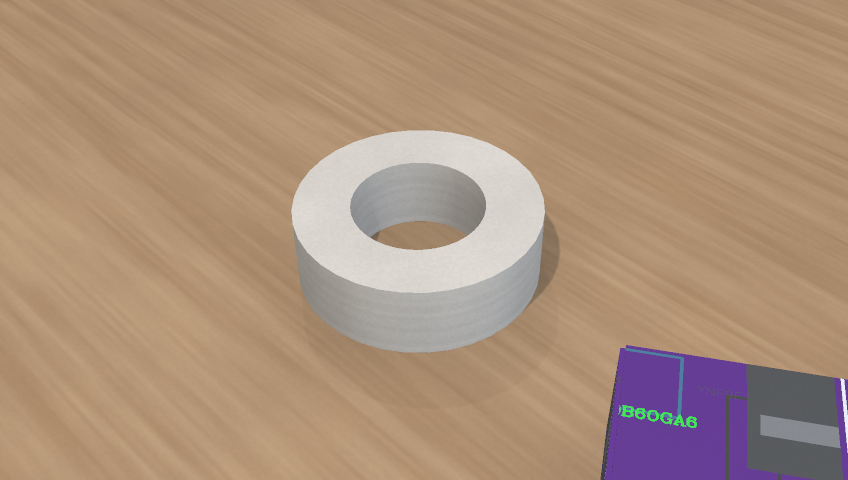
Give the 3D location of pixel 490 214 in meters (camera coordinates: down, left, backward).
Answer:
(-0.006, -0.015, -0.238)

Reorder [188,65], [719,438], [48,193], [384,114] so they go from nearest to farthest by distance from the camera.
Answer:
[719,438]
[48,193]
[384,114]
[188,65]

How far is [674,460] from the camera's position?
177mm

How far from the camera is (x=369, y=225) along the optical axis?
0.848ft

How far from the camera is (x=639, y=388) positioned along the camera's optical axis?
0.19m

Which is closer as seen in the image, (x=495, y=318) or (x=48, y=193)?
(x=495, y=318)

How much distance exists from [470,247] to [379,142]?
45 mm

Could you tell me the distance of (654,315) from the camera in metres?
0.24

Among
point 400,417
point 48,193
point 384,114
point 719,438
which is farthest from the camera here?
point 384,114

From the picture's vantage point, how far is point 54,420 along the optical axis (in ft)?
0.72

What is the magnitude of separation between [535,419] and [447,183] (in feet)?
0.22

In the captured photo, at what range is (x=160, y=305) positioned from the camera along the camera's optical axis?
0.799 ft

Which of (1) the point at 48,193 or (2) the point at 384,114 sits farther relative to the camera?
(2) the point at 384,114

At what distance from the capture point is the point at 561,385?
0.734ft

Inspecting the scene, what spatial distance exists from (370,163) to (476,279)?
0.05m

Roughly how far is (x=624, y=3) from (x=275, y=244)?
16.1cm

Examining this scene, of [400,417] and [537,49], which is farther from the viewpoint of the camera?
[537,49]

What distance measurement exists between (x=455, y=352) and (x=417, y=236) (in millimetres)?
41

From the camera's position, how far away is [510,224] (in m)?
0.23

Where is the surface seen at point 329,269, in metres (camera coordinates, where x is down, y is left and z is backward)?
(0.006, 0.021, -0.224)

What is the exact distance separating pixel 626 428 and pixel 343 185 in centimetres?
9.6

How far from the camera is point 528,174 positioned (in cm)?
24.9

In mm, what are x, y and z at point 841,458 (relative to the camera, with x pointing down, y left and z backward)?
(38, -72, -177)
